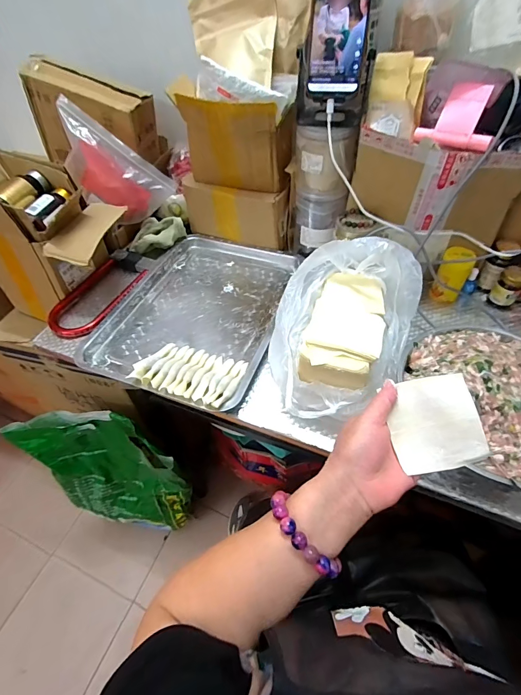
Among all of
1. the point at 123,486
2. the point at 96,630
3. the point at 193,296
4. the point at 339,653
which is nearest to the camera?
the point at 339,653

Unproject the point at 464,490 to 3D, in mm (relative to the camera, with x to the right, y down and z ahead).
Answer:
(250, 175, 433)

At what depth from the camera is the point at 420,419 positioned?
1.096 feet

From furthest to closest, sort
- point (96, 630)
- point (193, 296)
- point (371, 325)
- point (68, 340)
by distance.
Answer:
point (96, 630)
point (193, 296)
point (68, 340)
point (371, 325)

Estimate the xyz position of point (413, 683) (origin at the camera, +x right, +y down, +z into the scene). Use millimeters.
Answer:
(99, 217, 229)

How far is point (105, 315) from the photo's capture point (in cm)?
62.8

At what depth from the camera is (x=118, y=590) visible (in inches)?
39.70

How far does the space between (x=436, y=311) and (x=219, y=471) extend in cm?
82.6

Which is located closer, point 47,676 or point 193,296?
point 193,296

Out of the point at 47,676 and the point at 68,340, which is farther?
the point at 47,676

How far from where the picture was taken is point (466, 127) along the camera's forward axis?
0.472 meters

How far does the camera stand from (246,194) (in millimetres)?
692

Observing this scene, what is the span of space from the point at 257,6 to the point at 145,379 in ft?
2.193

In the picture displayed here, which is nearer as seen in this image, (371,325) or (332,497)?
(332,497)

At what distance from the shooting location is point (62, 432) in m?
0.729

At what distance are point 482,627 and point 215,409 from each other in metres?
0.483

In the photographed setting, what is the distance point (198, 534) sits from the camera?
1.103 m

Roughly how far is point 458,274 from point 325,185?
274mm

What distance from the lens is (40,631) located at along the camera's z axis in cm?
95.3

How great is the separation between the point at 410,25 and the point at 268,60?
222 mm

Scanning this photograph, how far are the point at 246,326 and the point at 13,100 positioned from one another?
3.278 ft

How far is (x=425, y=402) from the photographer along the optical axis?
0.333 metres

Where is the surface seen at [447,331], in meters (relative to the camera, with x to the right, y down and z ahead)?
(0.270, -0.023, 0.510)
